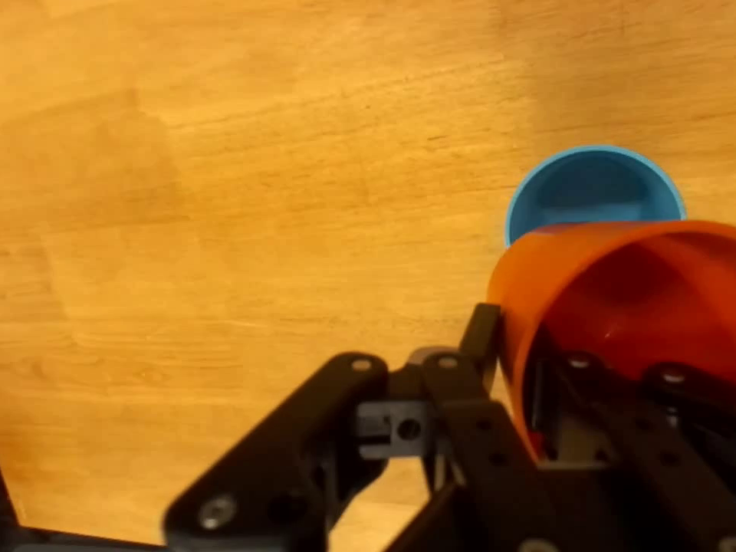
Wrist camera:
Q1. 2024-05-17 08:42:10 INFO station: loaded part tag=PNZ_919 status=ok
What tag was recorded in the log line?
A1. The recorded tag was PNZ_919.

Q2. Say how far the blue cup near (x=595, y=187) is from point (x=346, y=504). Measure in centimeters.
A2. 23.8

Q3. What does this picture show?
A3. A black gripper is holding an orange cup by its rim, partly over a blue cup on a wooden surface.

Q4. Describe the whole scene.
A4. The view looks down on a light wooden surface that is mostly bare on the left. On the right, a black mechanical gripper grasps the wall of an orange cup, which partly hides a blue cup below it. Dark edges are visible in the bottom left corner.

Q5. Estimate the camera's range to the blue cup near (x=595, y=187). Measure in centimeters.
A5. 28.5

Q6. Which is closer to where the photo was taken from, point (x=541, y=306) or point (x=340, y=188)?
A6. point (x=541, y=306)

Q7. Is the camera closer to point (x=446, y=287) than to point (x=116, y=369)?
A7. yes

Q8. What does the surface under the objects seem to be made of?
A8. Light brown wood

